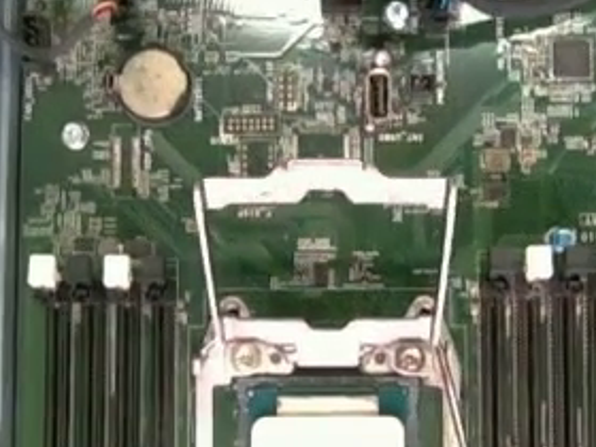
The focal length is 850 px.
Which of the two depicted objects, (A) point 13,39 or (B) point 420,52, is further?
(B) point 420,52

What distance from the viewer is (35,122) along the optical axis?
251 millimetres

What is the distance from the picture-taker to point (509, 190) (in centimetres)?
24.4

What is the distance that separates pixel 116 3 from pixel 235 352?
0.102 metres

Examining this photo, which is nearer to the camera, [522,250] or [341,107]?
[522,250]

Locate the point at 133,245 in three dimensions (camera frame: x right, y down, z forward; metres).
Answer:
(-0.048, 0.006, 0.247)

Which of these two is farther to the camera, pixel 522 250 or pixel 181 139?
pixel 181 139

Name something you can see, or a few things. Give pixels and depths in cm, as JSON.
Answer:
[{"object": "cpu cover", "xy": [324, 188], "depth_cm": 24.2}]

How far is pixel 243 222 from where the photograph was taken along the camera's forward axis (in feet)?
0.809

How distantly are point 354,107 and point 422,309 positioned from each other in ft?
0.204

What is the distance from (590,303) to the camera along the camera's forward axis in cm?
23.5

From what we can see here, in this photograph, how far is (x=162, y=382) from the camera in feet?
0.797

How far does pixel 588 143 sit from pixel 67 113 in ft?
0.503

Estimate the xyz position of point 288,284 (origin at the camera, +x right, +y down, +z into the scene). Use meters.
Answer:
(-0.003, 0.018, 0.245)

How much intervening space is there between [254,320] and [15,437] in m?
0.076

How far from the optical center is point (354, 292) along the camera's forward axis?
0.801 ft

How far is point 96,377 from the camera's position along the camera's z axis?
243 millimetres

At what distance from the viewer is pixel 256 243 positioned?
246 mm
